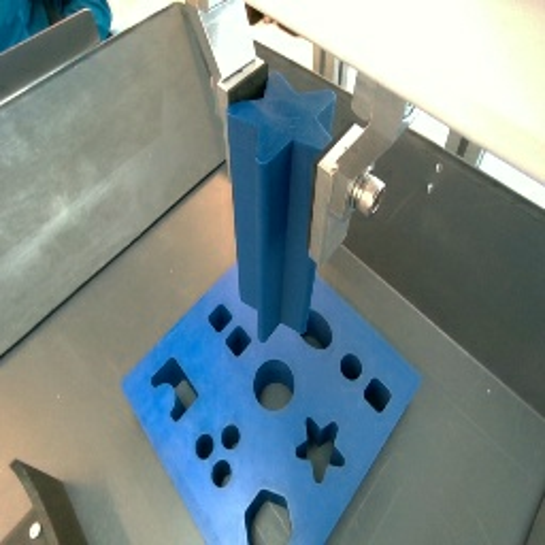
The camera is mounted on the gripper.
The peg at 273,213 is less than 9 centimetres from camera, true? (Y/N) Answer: N
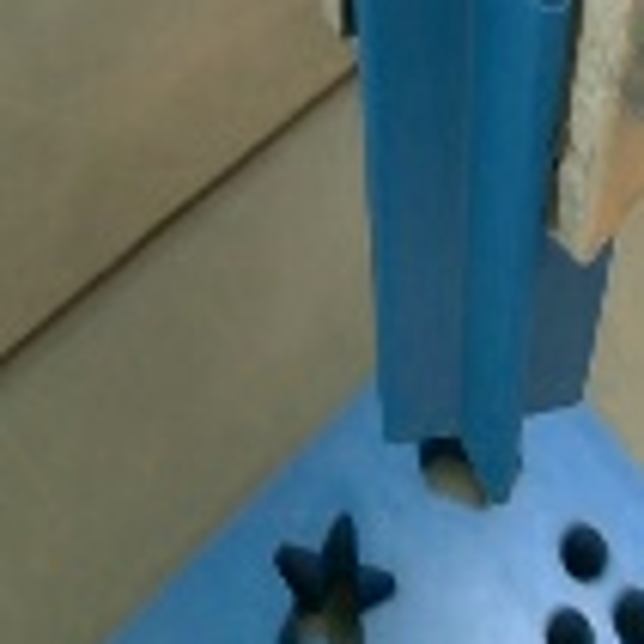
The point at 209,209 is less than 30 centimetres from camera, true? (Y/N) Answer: N
